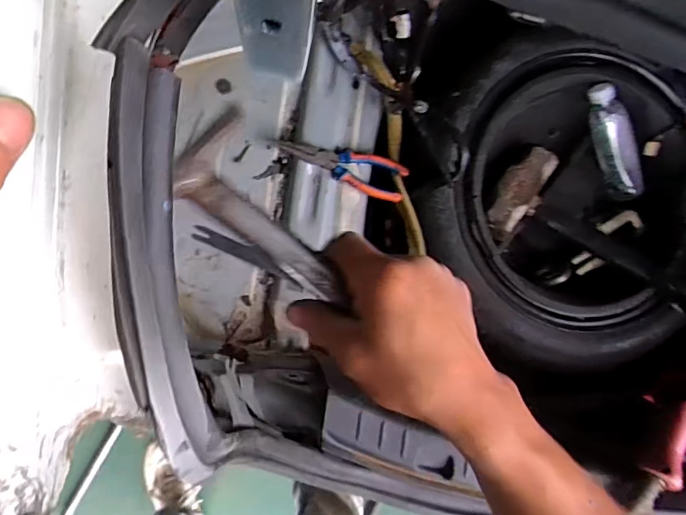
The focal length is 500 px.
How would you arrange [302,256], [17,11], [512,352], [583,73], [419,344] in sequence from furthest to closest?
[583,73] → [512,352] → [302,256] → [419,344] → [17,11]

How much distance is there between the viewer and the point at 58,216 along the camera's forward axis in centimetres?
20.4

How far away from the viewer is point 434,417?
26.6 centimetres

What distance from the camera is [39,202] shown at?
0.20m

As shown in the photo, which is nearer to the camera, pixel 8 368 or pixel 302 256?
pixel 8 368

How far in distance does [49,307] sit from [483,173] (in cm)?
70.3

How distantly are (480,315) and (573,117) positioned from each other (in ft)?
1.34

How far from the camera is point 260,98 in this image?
0.72 meters

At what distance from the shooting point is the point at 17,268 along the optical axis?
7.68 inches

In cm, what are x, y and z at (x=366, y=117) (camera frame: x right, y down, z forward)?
(3.6, -21.5, 77.2)

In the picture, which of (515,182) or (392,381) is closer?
(392,381)

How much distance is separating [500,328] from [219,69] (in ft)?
1.84

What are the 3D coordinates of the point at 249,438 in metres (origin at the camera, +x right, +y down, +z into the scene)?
(-0.068, 0.132, 0.364)

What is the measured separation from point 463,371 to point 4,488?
0.21 metres

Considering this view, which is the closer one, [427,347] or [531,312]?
[427,347]

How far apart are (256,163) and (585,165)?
57.2 centimetres

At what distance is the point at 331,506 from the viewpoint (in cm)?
74.2

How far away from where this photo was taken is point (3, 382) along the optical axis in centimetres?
19.7

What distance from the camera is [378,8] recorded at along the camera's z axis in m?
0.68

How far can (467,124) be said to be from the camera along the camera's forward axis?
78.1cm

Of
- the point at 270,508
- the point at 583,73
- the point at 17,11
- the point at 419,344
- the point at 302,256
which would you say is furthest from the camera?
the point at 270,508

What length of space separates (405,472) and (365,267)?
0.30m

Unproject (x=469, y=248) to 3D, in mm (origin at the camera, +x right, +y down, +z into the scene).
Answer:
(192, -13, 759)
